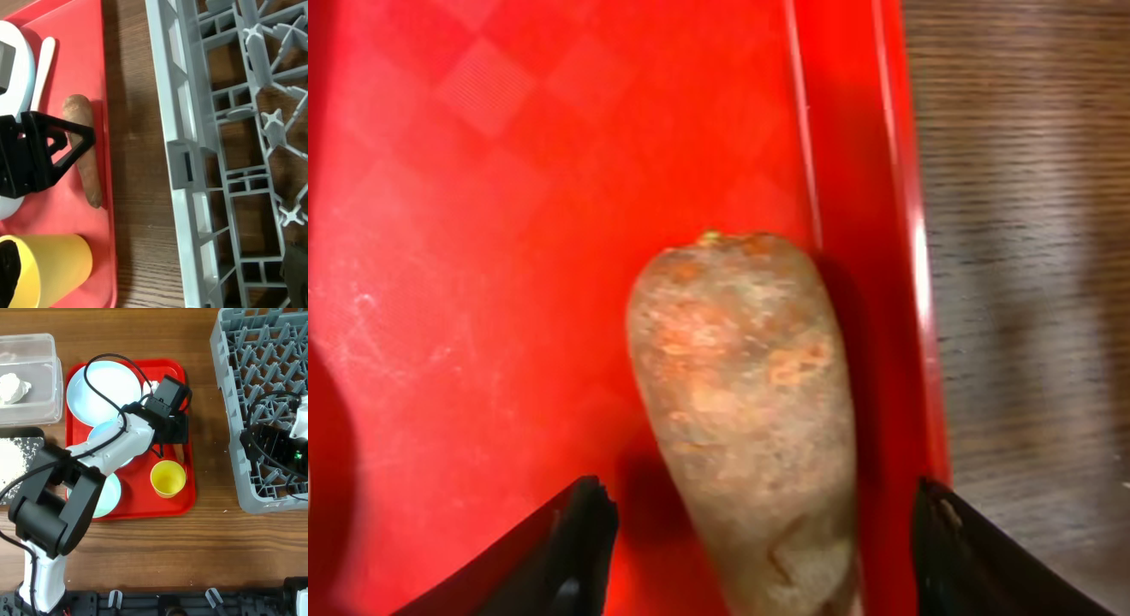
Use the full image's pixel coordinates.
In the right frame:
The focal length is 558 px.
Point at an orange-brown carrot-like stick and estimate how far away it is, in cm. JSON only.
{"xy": [746, 410], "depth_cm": 7.4}
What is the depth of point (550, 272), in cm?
9.7
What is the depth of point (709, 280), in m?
0.073
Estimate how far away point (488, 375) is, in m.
0.095
